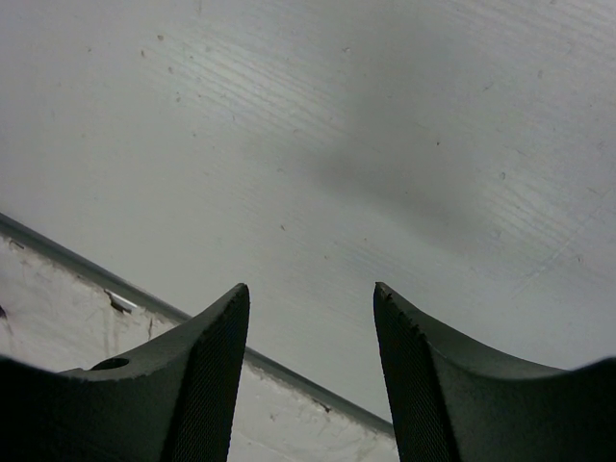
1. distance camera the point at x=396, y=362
4.6 inches.
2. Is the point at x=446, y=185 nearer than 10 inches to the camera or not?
Yes
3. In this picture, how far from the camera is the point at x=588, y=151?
6.5 inches, roughly.
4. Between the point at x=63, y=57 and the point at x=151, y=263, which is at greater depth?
My answer is the point at x=151, y=263.
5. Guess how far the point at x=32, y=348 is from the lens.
The point at x=32, y=348 sits about 15.0 inches away.
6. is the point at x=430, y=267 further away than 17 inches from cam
No
